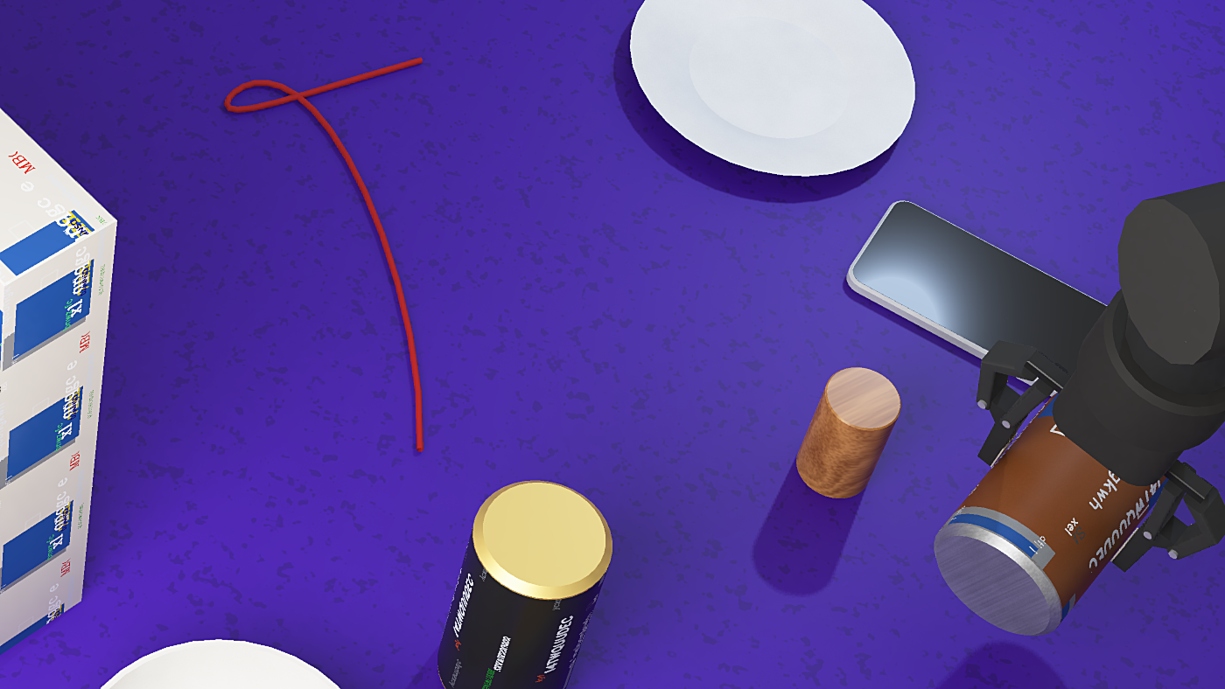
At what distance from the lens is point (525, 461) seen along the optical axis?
1528mm

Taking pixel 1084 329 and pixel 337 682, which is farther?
pixel 1084 329

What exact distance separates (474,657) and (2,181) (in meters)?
0.343

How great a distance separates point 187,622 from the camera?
1.429 meters

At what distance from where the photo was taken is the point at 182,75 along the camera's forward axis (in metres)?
1.646

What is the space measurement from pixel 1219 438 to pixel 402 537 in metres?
0.472

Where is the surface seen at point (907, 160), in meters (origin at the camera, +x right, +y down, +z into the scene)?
(0.174, -0.108, 1.715)

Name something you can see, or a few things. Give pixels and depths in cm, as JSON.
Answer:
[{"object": "plate", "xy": [775, 80], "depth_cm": 172.9}]

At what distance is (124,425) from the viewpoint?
1.493 meters

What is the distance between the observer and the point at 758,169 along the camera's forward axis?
166.8 centimetres

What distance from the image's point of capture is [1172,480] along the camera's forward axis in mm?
1363

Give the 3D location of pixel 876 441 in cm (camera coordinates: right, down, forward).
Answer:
(13.7, 5.0, 151.4)

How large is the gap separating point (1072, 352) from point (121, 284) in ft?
1.732

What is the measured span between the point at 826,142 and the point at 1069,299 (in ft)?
0.553

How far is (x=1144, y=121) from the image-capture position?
177.3 centimetres

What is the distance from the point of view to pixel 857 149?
5.560 ft

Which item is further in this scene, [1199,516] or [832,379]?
[832,379]

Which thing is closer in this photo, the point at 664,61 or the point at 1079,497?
the point at 1079,497
